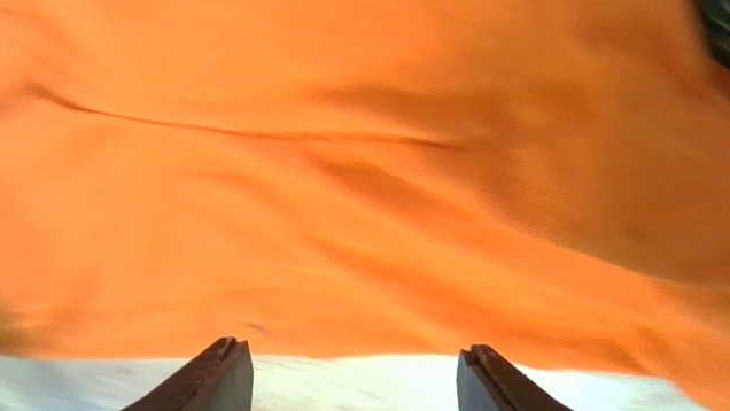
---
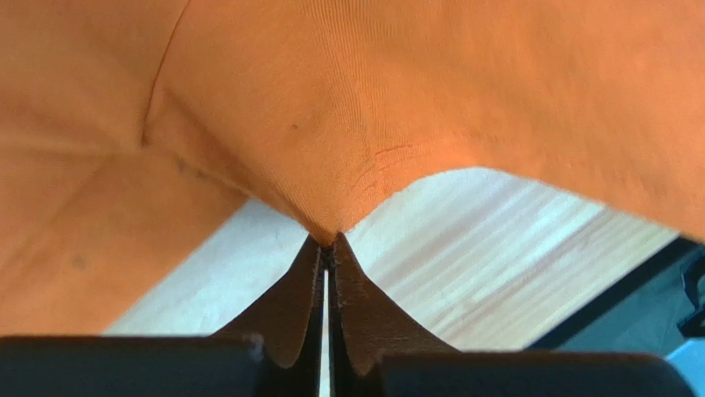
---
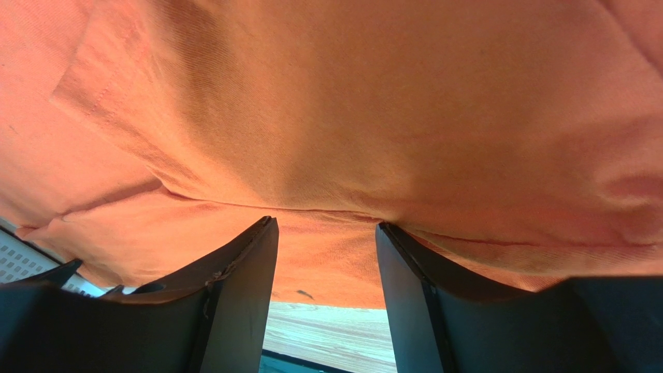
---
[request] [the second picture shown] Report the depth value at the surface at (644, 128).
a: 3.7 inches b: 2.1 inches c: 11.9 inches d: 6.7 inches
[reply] d
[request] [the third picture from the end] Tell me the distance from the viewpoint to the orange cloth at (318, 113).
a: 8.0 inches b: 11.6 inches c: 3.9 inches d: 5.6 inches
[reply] a
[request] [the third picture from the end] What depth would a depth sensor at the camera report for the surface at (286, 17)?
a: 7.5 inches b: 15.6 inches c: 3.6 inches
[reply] a
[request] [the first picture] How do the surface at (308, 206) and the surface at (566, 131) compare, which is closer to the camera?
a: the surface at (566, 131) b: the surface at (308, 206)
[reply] a
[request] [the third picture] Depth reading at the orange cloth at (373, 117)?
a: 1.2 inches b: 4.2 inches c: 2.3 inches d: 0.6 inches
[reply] b
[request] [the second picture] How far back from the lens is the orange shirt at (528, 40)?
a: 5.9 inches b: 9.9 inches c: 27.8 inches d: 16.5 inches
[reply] a
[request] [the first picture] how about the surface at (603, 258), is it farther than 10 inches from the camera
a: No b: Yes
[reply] a
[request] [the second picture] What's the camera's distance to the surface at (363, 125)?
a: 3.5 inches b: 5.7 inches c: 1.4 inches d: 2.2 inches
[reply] b
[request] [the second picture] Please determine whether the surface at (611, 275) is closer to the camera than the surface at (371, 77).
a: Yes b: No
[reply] b
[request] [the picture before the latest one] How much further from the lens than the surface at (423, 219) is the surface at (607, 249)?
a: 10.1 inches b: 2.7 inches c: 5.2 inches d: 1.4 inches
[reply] b
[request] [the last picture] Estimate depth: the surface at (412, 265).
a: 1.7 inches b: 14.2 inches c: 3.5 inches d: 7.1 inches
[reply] c
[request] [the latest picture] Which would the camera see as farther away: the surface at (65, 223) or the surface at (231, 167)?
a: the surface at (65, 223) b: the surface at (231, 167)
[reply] a
